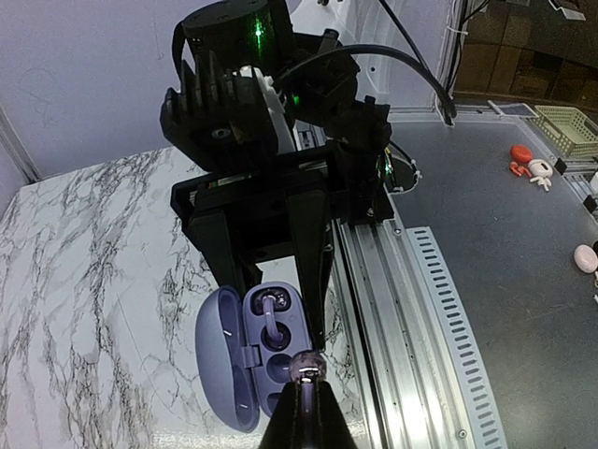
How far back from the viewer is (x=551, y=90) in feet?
7.374

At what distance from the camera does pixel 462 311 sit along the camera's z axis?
1.137 feet

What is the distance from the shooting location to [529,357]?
298 mm

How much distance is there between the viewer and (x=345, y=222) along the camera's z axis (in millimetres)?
440

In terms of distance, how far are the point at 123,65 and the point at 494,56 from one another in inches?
107.41

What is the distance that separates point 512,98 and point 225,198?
3.215 meters

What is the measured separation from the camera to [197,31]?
0.496 feet

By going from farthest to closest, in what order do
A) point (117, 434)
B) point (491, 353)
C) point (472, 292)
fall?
1. point (472, 292)
2. point (491, 353)
3. point (117, 434)

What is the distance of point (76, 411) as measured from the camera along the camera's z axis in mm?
271

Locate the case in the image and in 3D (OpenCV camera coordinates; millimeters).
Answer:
(249, 354), at (-24, 53, 128)

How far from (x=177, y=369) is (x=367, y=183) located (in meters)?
0.361

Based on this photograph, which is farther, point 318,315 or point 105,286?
point 105,286

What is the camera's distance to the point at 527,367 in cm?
29.1

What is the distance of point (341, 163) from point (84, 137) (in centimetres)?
68.3

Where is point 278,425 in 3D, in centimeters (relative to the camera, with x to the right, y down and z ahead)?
(-0.6, 4.7, 6.7)

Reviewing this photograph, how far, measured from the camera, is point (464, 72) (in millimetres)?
2162

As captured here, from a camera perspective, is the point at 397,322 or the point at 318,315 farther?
the point at 397,322

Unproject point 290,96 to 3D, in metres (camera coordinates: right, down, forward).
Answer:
(-0.012, -0.108, 0.240)
